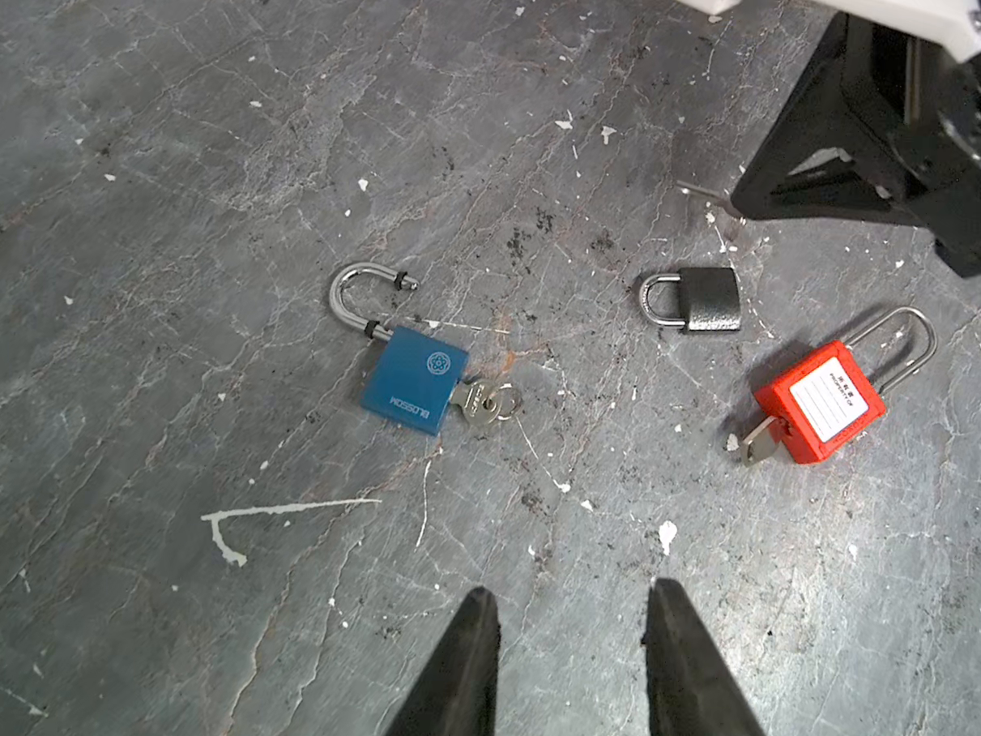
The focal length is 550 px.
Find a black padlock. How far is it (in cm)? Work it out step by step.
Pixel: (706, 284)
Endpoints: (638, 299), (740, 299)
Apparent size = 740 - 638 = 102 px
True size: about 5.1 cm
Distance from the camera = focal length * true size / apparent size = 550 * 5.1 / 102 = 27.5 cm
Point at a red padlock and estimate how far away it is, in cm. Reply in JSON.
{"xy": [820, 403], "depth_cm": 25.5}
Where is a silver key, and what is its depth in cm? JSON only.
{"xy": [490, 403], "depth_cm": 24.6}
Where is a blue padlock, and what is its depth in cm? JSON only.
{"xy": [415, 386], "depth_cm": 23.5}
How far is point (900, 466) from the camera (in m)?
0.272
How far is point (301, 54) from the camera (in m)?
0.292
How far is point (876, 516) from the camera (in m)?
0.263
